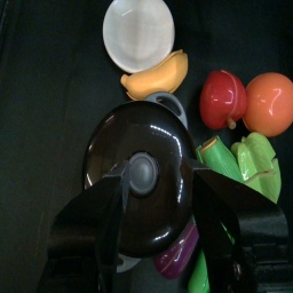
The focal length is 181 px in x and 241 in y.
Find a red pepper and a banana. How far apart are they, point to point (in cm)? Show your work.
Red pepper: pixel (222, 97), depth ≈ 20.4 cm
Banana: pixel (157, 76), depth ≈ 22.2 cm
Offset in the image plane ≈ 7.7 cm
Depth offset = 22.2 - 20.4 = 1.8 cm
Total distance = sqrt(offset in the image plane^2 + depth offset^2) = sqrt(7.7^2 + 1.8^2) = 7.9 cm
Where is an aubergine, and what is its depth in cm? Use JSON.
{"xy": [178, 254], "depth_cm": 18.6}
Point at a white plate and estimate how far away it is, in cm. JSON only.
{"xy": [138, 29], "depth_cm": 25.3}
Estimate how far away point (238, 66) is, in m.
0.258
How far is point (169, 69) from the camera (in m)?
0.222
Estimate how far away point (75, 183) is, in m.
0.226
